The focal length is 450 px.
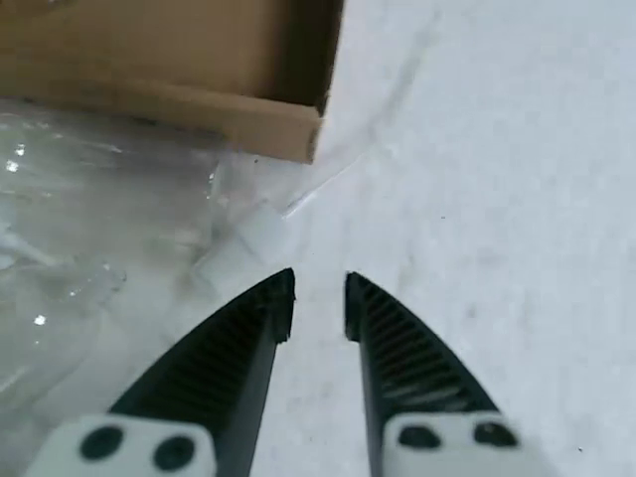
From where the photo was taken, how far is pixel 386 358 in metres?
0.10

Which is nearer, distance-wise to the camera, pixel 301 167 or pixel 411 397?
pixel 411 397

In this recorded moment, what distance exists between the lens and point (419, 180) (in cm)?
22.6

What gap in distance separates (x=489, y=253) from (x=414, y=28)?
0.12 m

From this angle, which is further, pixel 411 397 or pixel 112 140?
pixel 112 140

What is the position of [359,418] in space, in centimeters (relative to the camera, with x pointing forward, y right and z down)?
(20.5, 1.4, 8.2)

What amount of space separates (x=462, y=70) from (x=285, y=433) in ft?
0.67

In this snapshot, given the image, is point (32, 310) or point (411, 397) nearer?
point (411, 397)

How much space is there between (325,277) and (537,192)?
0.389ft

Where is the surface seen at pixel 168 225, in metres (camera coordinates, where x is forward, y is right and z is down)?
(0.196, -0.070, -0.006)

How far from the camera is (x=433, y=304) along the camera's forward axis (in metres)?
0.22

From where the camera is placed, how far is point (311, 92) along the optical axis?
0.22 metres

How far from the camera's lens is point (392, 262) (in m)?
0.22

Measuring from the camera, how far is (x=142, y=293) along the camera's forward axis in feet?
0.65

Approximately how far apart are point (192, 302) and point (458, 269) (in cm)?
12.6

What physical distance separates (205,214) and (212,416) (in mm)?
128

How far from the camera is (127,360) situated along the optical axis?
0.639 feet

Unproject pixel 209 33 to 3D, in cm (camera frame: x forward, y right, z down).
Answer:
(21.8, -5.7, -10.0)

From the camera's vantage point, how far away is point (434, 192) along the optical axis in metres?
0.23

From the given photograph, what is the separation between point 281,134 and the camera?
0.18 meters

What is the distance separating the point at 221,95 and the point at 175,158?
55mm
